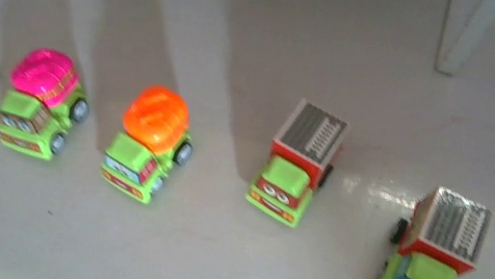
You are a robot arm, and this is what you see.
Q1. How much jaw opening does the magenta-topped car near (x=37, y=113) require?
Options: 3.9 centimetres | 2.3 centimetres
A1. 3.9 centimetres

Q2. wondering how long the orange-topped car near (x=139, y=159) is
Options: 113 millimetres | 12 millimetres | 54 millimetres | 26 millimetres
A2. 54 millimetres

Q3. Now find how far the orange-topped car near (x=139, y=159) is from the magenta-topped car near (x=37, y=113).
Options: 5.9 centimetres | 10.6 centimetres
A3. 5.9 centimetres

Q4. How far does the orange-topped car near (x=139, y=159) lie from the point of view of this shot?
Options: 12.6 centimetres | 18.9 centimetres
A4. 18.9 centimetres

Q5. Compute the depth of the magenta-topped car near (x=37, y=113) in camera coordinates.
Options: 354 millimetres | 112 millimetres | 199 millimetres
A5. 199 millimetres

